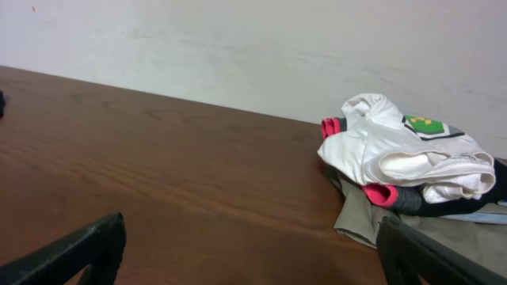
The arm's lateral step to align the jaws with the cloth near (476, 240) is 26.2 cm to the right.
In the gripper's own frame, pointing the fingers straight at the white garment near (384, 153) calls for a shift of 17.4 cm to the right and 8.3 cm down.
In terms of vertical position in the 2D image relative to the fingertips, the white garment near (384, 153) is further up.
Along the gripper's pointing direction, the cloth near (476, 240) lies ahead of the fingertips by 15.3 cm.
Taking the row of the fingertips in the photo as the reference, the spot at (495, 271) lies below it.
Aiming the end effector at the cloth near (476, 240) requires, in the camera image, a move down.
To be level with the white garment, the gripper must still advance 23.0 cm.
